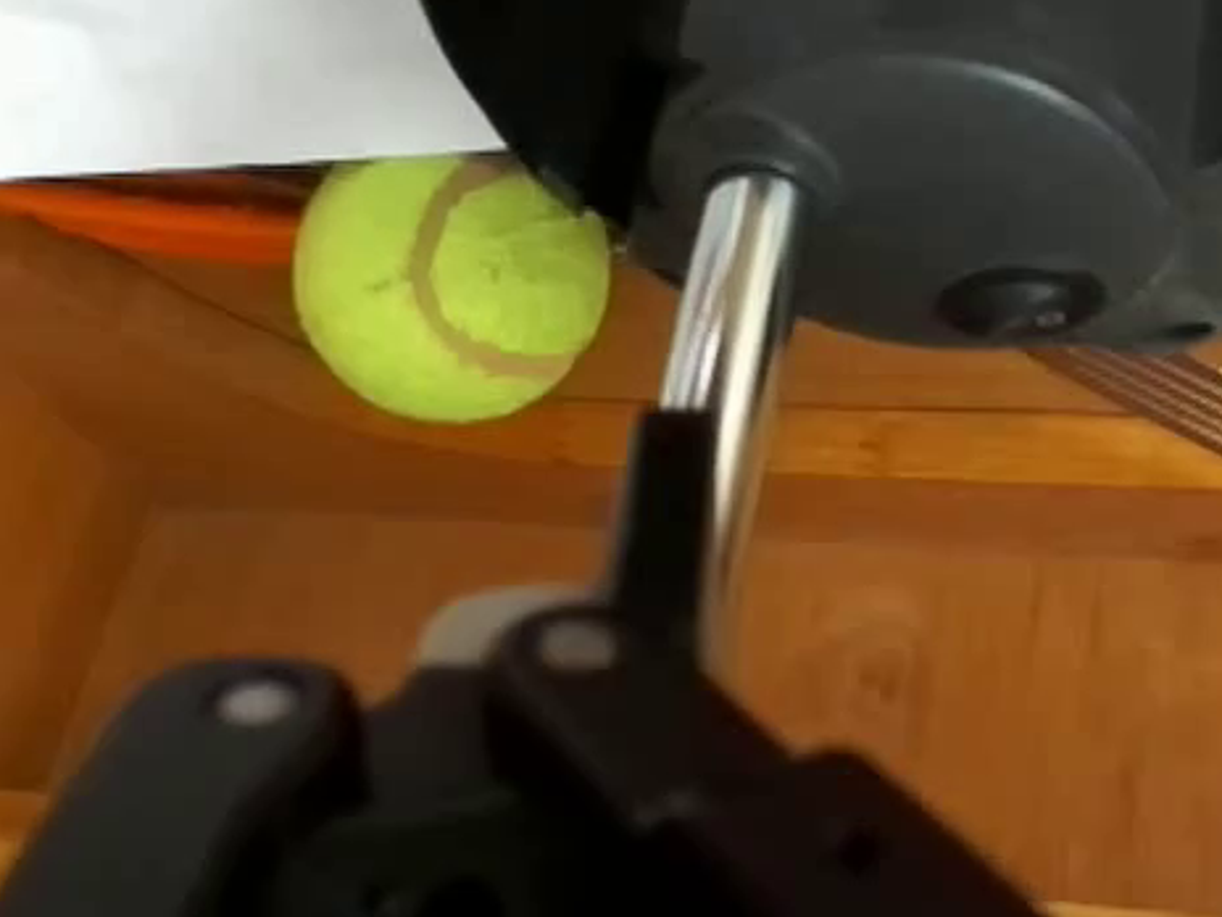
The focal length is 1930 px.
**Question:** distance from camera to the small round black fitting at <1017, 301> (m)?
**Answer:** 0.253 meters.

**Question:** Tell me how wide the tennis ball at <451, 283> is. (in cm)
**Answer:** About 6.3 centimeters across.

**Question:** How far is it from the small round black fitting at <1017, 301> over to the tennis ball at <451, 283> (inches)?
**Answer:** Roughly 5.9 inches in a straight line.

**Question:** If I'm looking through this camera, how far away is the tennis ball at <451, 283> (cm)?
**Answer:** Somewhere near 37.1 centimeters.

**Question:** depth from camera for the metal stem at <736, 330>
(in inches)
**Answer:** 9.2 inches.

